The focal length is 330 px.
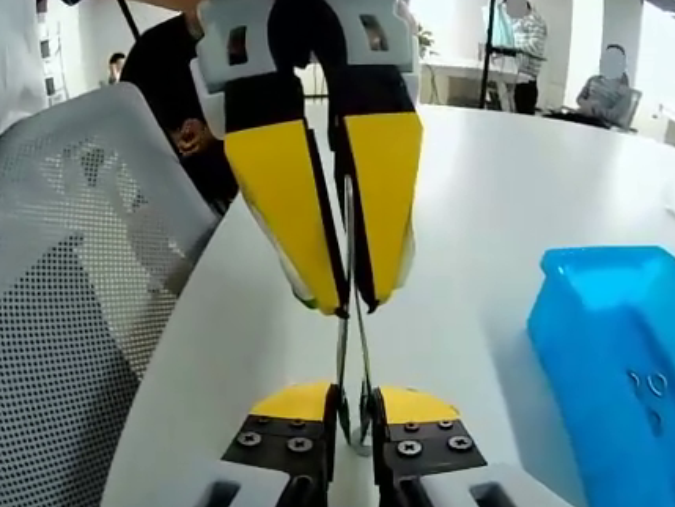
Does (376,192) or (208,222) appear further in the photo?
(208,222)

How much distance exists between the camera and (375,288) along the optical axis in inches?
2.79

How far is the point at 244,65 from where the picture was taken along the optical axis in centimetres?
8.8

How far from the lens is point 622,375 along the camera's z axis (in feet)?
0.29

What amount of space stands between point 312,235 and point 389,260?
1.7 cm

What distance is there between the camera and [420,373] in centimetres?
16.2

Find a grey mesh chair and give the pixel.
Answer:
(27, 325)

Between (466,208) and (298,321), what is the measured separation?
0.20 m

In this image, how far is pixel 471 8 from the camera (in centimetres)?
296.8

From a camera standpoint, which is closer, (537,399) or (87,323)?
(537,399)

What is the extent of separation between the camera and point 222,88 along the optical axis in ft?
0.29

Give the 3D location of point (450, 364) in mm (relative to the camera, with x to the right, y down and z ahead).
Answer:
(60, 61, 165)

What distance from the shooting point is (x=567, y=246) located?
24.3 cm

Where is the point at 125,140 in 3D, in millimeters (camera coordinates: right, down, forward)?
(-172, -87, 217)

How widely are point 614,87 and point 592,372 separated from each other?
8.243ft

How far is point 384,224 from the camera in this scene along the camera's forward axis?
73 mm

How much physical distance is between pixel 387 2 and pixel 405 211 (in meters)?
0.09

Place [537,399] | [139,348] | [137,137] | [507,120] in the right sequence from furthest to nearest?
[507,120] → [137,137] → [139,348] → [537,399]
